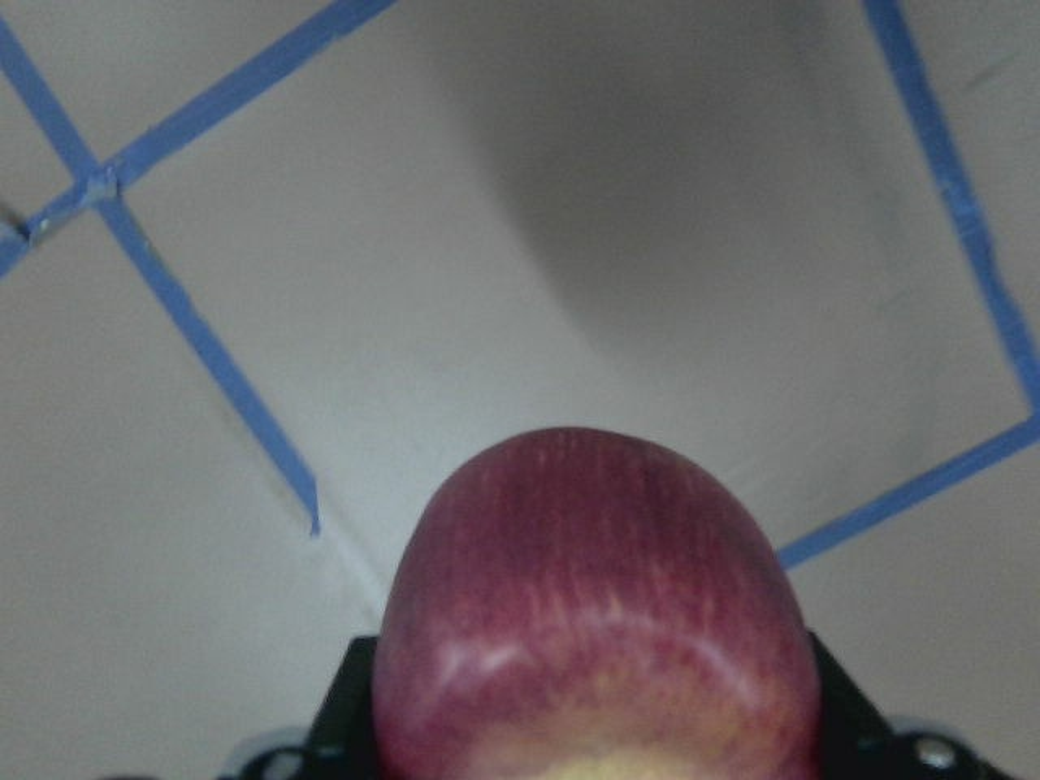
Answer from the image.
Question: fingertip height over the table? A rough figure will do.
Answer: 119 mm

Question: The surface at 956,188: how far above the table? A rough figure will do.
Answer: 0 mm

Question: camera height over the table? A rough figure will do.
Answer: 257 mm

